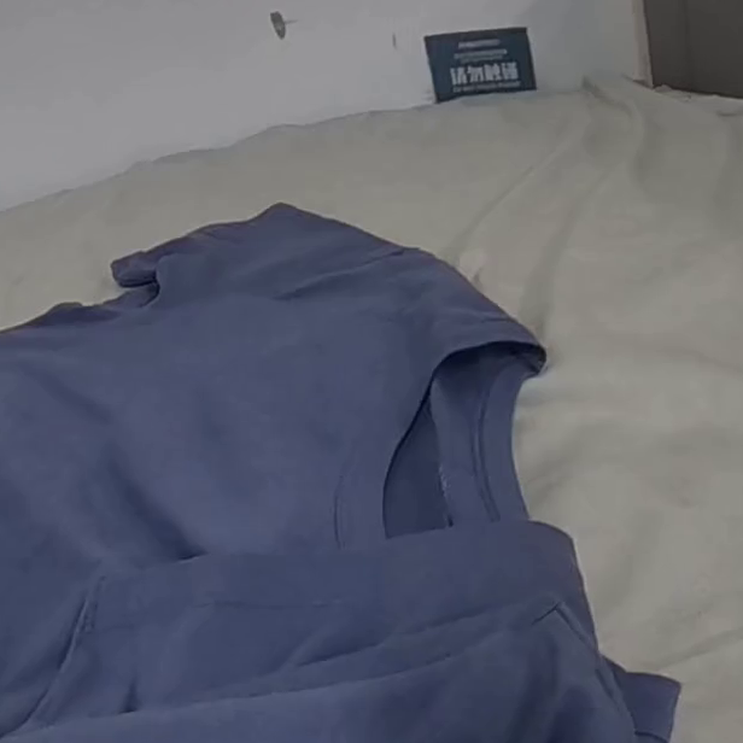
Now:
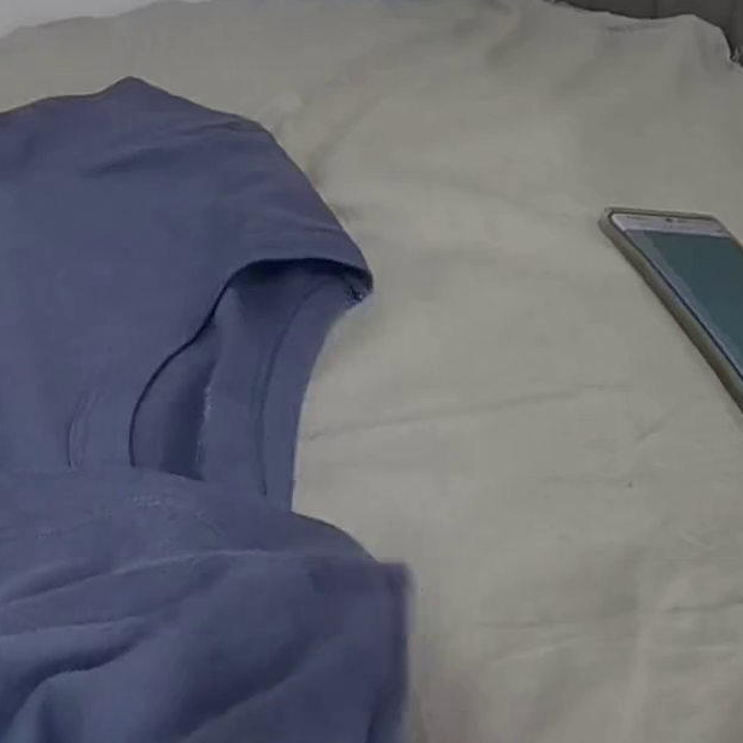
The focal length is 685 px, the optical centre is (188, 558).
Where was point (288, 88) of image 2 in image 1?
[460, 232]
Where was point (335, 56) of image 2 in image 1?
[488, 186]
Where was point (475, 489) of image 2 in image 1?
out of view
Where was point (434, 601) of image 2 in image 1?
out of view
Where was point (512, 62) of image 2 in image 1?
[658, 175]
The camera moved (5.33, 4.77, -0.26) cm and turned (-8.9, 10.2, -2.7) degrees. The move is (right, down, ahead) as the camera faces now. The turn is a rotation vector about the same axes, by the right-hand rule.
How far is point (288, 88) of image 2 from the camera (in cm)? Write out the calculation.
Match in image 1: (460, 232)
Lens distortion: too large to triangulate
Depth ≈ 39.2 cm
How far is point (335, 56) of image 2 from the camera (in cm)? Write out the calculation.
Match in image 1: (488, 186)
Lens distortion: too large to triangulate
Depth ≈ 44.5 cm
